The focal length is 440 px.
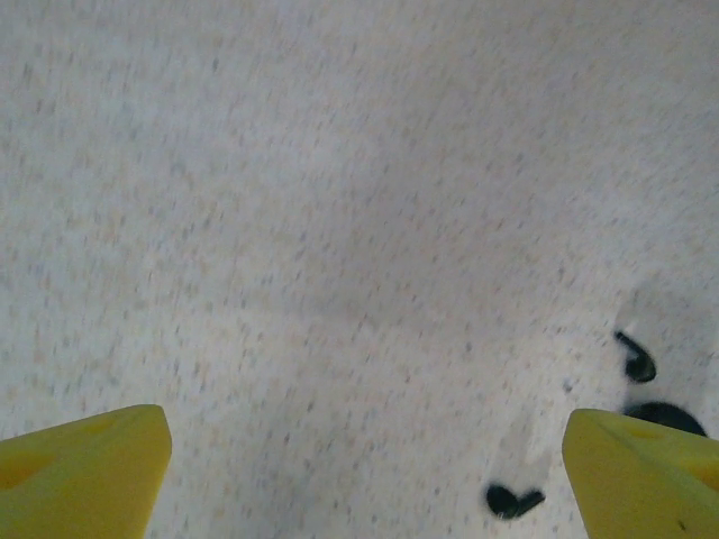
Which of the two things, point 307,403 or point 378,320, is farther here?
point 378,320

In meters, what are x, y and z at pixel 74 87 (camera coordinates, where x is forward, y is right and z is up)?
(0.253, -0.166, 0.106)

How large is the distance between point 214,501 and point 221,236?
0.133 metres

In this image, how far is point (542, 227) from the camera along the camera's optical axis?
0.289 metres

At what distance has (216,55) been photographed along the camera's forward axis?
0.917 ft

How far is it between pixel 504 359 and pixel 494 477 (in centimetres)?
6.4

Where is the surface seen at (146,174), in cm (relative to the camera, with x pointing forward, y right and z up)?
(24.5, -12.0, 5.3)

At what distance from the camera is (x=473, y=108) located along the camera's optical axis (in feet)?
1.016

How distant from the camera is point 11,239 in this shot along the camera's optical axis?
21.9 centimetres

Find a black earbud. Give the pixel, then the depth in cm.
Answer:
(511, 502), 22.1 cm

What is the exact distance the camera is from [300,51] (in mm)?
294

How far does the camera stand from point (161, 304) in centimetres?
22.4

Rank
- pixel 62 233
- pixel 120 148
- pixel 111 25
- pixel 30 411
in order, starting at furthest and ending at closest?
pixel 111 25, pixel 120 148, pixel 62 233, pixel 30 411

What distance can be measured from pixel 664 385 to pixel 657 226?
114 mm

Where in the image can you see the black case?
(665, 418)

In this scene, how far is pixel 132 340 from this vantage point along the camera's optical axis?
0.216 m

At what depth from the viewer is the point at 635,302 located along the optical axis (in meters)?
0.285

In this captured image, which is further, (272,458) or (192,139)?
(192,139)

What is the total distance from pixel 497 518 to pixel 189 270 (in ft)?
0.677
